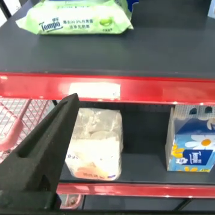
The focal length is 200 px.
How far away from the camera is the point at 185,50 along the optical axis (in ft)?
1.04

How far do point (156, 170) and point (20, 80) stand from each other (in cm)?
47.9

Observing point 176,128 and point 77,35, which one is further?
point 176,128

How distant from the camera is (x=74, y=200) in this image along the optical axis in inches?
38.87

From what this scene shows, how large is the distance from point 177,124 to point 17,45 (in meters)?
0.38

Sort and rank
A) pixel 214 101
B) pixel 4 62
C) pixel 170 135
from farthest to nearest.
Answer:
pixel 170 135
pixel 4 62
pixel 214 101

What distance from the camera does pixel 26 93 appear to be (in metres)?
0.33

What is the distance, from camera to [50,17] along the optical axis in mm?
356

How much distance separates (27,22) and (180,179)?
22.20 inches

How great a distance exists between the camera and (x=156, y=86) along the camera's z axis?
0.918 ft

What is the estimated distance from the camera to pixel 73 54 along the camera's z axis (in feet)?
1.10

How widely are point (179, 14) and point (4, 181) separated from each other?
0.45 metres

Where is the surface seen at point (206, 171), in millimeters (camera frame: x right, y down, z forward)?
(311, 201, 579)

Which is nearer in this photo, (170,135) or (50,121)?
(50,121)

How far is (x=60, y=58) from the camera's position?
0.33 meters

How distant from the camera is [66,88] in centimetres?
30.8

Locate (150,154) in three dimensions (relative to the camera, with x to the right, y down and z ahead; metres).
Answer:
(0.146, 0.159, 0.655)
